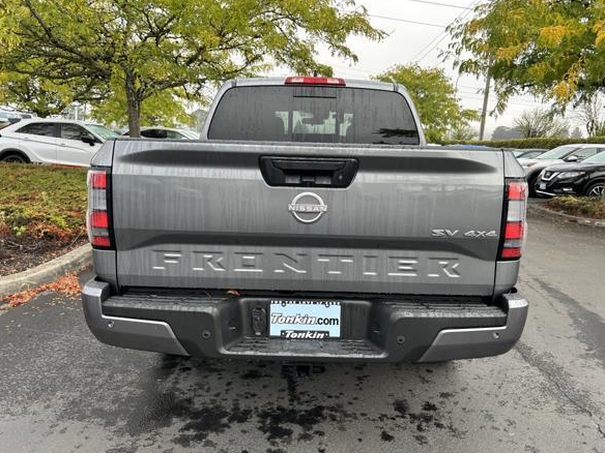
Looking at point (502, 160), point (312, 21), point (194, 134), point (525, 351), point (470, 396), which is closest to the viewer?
point (502, 160)

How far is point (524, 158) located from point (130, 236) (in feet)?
52.9

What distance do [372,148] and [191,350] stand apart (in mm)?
1331

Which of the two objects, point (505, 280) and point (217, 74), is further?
point (217, 74)

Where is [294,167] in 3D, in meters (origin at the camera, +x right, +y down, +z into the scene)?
(-0.04, -0.28, 2.28)

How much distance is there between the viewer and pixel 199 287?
2381 mm

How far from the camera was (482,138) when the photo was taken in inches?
1232

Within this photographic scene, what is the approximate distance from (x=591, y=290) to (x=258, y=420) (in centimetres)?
455

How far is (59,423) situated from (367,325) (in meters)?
1.81

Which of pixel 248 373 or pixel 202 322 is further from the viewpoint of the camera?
pixel 248 373

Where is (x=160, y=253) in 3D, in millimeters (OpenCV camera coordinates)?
(-693, 134, 2348)

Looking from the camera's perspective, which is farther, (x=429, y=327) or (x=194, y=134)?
(x=194, y=134)

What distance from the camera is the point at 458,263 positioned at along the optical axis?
233cm

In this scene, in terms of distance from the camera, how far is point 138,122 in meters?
11.8

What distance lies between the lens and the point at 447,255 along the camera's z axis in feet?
7.62

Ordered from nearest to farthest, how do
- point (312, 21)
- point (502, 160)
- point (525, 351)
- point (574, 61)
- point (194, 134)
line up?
point (502, 160) < point (525, 351) < point (574, 61) < point (312, 21) < point (194, 134)

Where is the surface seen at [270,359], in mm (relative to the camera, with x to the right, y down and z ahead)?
(-155, 654, 2357)

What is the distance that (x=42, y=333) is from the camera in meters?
3.88

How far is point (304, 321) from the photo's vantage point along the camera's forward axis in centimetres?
241

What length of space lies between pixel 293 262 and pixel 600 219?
31.8 feet

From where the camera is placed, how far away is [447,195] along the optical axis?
226 centimetres

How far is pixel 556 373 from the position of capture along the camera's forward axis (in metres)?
3.41

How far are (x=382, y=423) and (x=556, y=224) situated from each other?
339 inches
